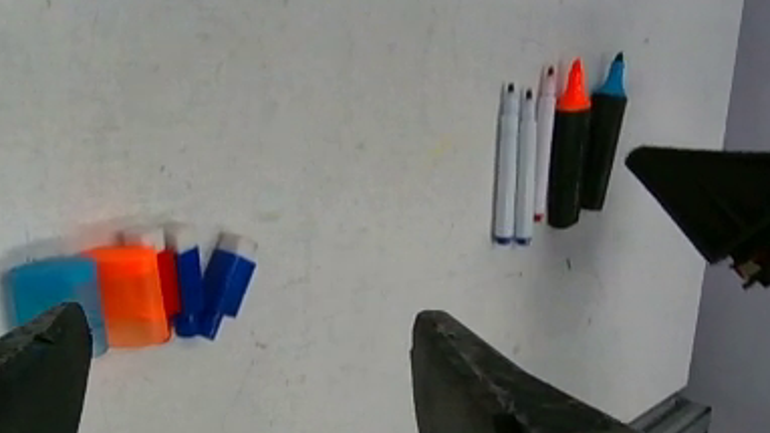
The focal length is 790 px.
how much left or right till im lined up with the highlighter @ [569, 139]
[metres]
right: 0.174 metres
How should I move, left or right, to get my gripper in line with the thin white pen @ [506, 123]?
right
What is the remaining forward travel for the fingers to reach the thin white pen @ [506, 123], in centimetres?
approx. 23.4 centimetres
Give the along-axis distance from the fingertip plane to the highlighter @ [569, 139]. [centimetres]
approx. 25.3 centimetres
